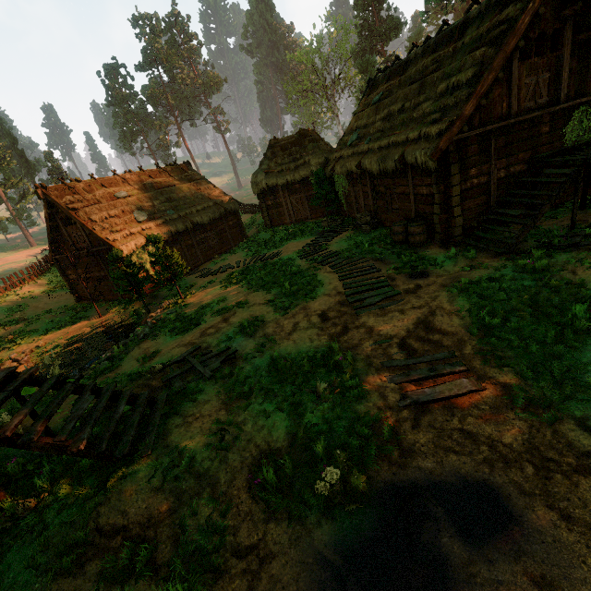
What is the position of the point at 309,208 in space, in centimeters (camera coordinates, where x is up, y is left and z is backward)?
(699, -115, -2366)

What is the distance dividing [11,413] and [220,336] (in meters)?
6.48

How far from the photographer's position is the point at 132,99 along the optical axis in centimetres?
6050

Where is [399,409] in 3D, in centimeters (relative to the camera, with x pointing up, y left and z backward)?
(-192, -175, -496)

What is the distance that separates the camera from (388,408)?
499 centimetres

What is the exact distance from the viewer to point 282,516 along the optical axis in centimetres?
404

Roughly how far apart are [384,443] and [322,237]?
14160mm

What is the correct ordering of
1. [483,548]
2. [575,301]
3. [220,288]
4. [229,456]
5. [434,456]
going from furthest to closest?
[220,288] > [575,301] > [229,456] > [434,456] > [483,548]

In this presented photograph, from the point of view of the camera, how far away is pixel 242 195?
6269cm

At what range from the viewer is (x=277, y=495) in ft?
14.1

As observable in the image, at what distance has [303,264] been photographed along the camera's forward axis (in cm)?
1393

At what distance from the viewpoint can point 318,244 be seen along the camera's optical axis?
53.5 feet

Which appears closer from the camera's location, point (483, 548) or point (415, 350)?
point (483, 548)

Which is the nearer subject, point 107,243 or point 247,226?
point 107,243

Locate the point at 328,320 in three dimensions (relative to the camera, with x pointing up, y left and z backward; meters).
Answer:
(-0.73, -0.95, -8.55)

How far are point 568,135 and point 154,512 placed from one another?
54.6ft

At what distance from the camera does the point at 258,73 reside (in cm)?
7094

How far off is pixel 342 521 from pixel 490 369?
11.8 ft

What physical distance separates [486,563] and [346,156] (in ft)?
61.8

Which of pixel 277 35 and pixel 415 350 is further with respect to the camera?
pixel 277 35

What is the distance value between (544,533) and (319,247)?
13.8 meters

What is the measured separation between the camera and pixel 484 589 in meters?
2.93

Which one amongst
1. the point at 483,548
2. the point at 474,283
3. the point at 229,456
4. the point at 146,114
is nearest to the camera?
the point at 483,548
